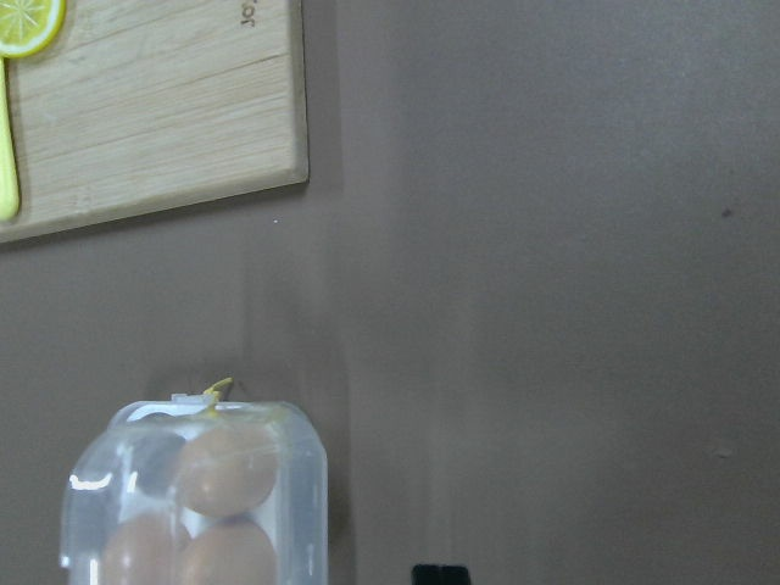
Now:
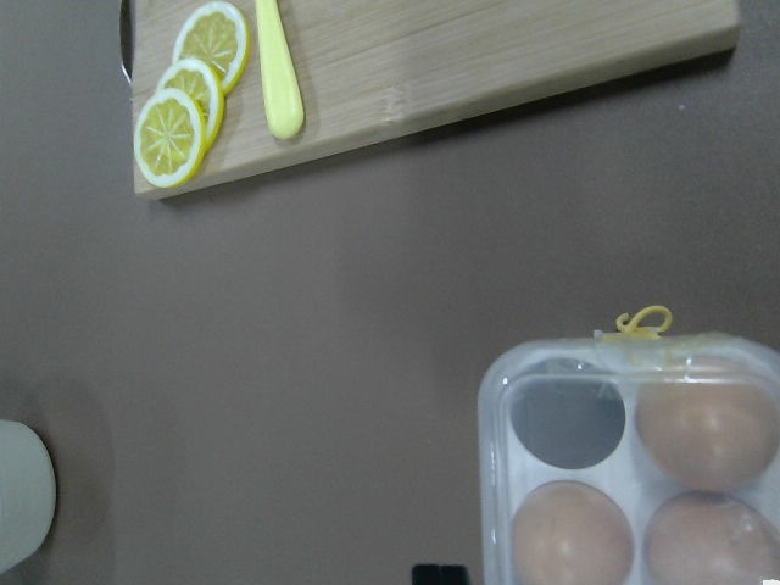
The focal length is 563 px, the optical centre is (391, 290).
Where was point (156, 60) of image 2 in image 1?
out of view
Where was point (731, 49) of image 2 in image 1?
[304, 181]
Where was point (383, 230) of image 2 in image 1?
[81, 300]
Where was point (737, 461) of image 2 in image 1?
[217, 495]
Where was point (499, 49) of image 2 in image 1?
[153, 165]
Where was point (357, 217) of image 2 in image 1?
[64, 287]
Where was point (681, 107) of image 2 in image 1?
[274, 222]
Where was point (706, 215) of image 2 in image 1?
[284, 304]
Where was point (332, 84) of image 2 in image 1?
[42, 178]
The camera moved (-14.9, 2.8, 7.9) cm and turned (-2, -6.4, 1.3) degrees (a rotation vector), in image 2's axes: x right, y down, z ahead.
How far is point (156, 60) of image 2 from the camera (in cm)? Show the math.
Same point in image 1: out of view, so can't triangulate
Depth ≈ 35.4 cm
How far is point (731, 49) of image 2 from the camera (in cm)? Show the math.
Same point in image 1: (304, 181)
Lens distortion: small
Without the rotation = (304, 181) rotated by (2, 6.4, -1.3) degrees = (365, 163)
Shift in x = 365 − 731 = -366 px
Pixels from centre = 365 − 391 = -26 px
Depth = (focal length × move right − pixels from centre × move ahead) ÷ shift = (563 × (-14.9) − (-26) × 7.9) ÷ (-366) = (-8388.7 − (-205.4)) ÷ (-366) = -8183.3 ÷ (-366) = 22.4 cm
